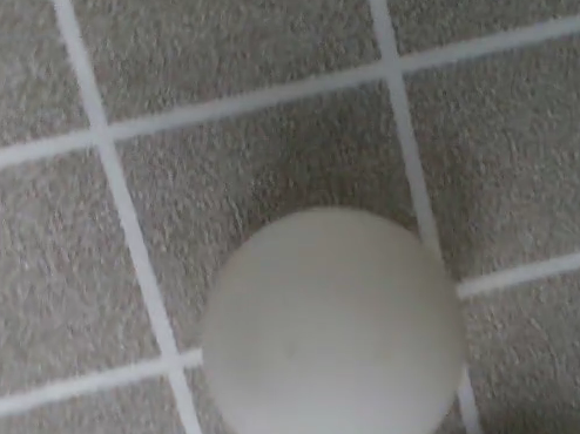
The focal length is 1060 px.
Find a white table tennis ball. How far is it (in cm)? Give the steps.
Location: (335, 348)
Endpoints: (219, 409), (445, 275)
Apparent size = √((445 − 219)² + (409 − 275)²) = 263 px
Physical size ≈ 3.8 cm
Depth = focal length × physical size / apparent size = 1060 × 3.8 / 263 = 15.3 cm
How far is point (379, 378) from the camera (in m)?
0.147
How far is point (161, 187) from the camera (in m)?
0.171
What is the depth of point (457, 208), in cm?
17.8
